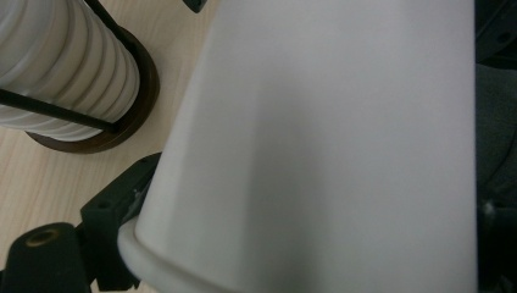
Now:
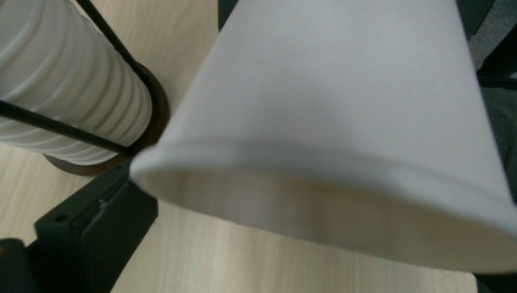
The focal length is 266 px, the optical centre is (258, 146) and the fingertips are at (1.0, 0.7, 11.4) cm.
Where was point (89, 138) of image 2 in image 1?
[68, 115]
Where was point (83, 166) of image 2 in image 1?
[65, 142]
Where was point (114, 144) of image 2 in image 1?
[97, 121]
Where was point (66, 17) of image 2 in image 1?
out of view
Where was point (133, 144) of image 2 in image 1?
[120, 120]
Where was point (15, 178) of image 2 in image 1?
out of view
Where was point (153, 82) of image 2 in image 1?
[140, 51]
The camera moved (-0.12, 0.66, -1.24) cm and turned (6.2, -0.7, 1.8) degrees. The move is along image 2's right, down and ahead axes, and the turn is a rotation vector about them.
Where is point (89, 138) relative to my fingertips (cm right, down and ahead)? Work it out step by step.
In image 1: (68, 115)
Lens distortion: small
Corrected for the turn = (68, 115) rotated by (-6.2, 0.7, -1.8) degrees = (73, 150)
Shift in x = 73 - 89 = -16 px
Pixels from centre = 73 - 258 = -185 px
Depth = (focal length · move right - pixels from centre · move ahead) / shift = (266 · (-0.12) - (-185) · (-1.24)) / (-16) = (-31.92 - 229.4) / (-16) = -261.32 / (-16) = 16.3 cm
Right of the camera = (x - centre x) · depth / focal length = (89 - 258) · 16.3 / 266 = -10.4 cm
Down from the camera = (y - centre y) · depth / focal length = (138 - 146) · 16.3 / 266 = -0.5 cm
Offset = (right, down, depth) - fingertips = (-10.4, -0.5, 16.3) - (1.0, 0.7, 11.4) = (-11.4, -1.2, 4.9) cm
Between the fingers? no
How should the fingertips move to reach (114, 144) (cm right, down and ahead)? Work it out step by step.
In image 1: (97, 121)
Lens distortion: small
Corrected for the turn = (97, 121) rotated by (-6.2, 0.7, -1.8) degrees = (102, 155)
Shift in x = 102 - 114 = -12 px
Pixels from centre = 102 - 258 = -156 px
Depth = (focal length · move right - pixels from centre · move ahead) / shift = (266 · (-0.12) - (-156) · (-1.24)) / (-12) = (-31.92 - 193.44) / (-12) = -225.36 / (-12) = 18.8 cm
Right of the camera = (x - centre x) · depth / focal length = (114 - 258) · 18.8 / 266 = -10.2 cm
Down from the camera = (y - centre y) · depth / focal length = (144 - 146) · 18.8 / 266 = -0.1 cm
Offset = (right, down, depth) - fingertips = (-10.2, -0.1, 18.8) - (1.0, 0.7, 11.4) = (-11.2, -0.8, 7.4) cm
Between the fingers? no
